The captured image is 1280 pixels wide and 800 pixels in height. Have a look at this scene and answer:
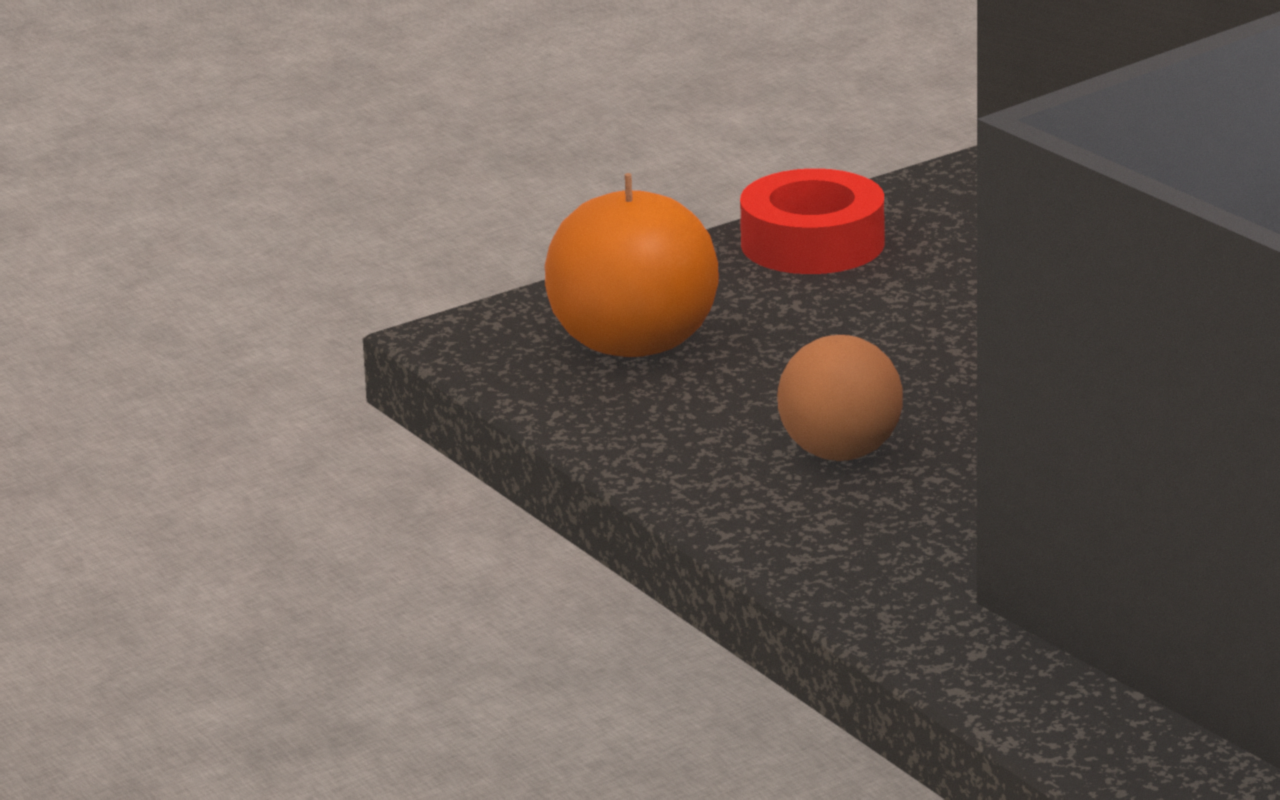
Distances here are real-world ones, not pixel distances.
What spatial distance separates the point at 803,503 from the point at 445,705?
5.292 feet

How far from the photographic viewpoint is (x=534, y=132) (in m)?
4.069

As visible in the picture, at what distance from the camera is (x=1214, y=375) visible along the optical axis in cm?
142.0

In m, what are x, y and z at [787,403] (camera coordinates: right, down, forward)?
(0.050, 0.001, 1.626)

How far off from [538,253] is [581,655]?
2.152 ft

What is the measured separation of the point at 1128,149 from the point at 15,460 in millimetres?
2136

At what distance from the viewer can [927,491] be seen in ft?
5.315

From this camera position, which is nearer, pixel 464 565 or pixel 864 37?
pixel 464 565

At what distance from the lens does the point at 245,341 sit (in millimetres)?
3720

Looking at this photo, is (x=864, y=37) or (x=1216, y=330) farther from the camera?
(x=864, y=37)

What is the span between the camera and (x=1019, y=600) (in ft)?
5.021

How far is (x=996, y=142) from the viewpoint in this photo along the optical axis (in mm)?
1469

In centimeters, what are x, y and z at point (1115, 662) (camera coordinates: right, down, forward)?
(14.9, 8.2, 150.0)

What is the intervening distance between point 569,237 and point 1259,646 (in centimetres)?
35.7

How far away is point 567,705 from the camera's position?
10.509ft

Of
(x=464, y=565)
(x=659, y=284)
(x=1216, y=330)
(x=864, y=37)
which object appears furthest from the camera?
(x=864, y=37)

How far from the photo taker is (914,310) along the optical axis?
1747 mm

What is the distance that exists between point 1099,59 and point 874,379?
4.264 feet

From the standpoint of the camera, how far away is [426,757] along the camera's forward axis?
3.148 metres

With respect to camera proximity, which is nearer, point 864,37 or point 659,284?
point 659,284

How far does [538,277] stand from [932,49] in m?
0.562

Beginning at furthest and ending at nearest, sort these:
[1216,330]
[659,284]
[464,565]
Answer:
[464,565] → [659,284] → [1216,330]

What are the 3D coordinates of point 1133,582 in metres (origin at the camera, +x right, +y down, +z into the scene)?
(0.152, 0.056, 1.481)
